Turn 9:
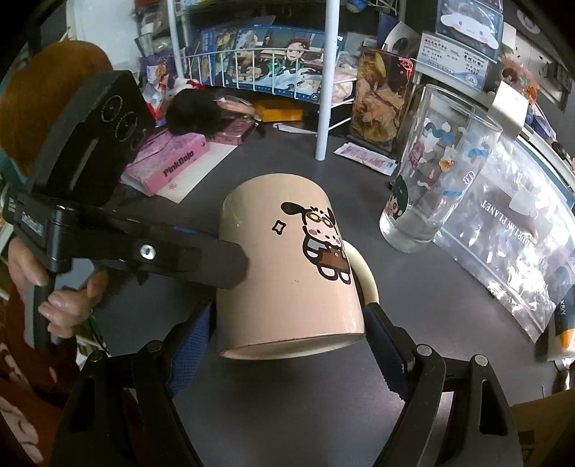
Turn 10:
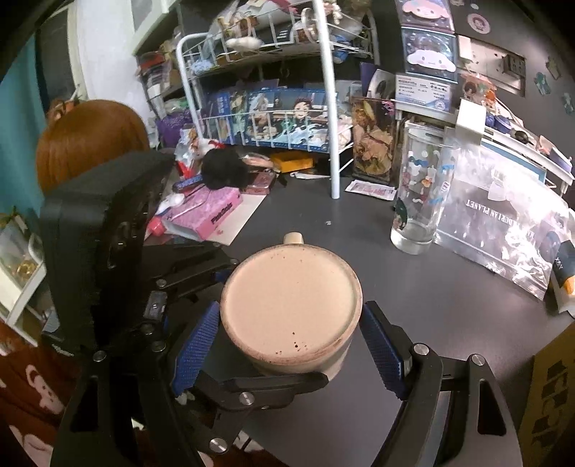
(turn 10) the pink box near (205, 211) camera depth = 309 millimeters
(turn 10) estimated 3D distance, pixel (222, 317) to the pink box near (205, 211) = 233 millimeters
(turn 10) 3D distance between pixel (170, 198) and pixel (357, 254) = 299 millimeters
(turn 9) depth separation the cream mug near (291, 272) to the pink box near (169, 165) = 140 millimeters
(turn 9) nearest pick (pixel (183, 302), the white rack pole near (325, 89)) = pixel (183, 302)
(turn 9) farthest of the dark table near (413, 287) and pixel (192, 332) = the dark table near (413, 287)
